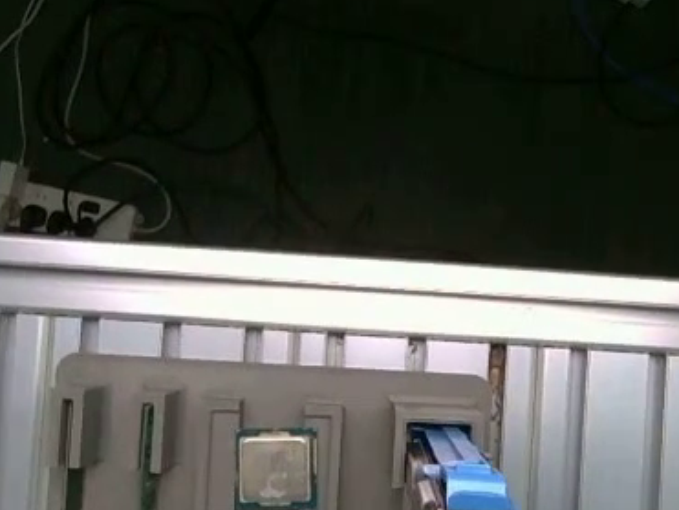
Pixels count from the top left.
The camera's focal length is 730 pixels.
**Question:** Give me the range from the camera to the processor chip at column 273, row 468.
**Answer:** 327 millimeters

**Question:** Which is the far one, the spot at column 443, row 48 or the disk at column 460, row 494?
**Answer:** The spot at column 443, row 48

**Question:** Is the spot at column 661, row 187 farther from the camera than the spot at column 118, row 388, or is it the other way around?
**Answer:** The spot at column 661, row 187

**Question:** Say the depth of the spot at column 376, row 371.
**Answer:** 345 millimeters

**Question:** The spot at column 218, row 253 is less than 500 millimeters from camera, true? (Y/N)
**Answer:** Y

